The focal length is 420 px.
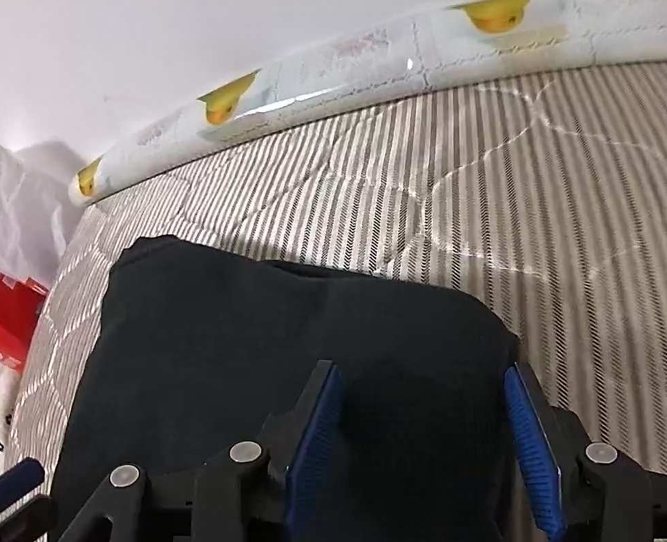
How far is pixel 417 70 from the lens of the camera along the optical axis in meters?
0.283

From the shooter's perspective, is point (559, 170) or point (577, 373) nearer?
point (577, 373)

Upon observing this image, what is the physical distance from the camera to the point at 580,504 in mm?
60

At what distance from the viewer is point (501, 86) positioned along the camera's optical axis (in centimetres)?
27.4

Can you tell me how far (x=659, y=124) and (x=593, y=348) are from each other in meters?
0.160

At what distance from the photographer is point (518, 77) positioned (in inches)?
10.61

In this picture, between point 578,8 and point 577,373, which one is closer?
point 577,373

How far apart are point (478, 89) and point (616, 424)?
245 mm

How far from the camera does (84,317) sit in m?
0.379

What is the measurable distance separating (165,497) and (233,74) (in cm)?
37.4

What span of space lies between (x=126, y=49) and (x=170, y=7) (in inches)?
2.90

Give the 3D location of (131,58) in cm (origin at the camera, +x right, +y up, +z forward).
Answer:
(-21.7, 20.8, 36.2)

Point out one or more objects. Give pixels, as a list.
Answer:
- white paper bag [15,209]

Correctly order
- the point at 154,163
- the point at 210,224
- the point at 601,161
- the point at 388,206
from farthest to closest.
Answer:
the point at 154,163 → the point at 210,224 → the point at 388,206 → the point at 601,161

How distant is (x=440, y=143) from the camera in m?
0.271

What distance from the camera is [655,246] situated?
0.544ft

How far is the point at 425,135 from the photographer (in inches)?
11.06

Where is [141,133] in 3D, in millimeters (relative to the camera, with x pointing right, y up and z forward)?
(-223, 149, 431)
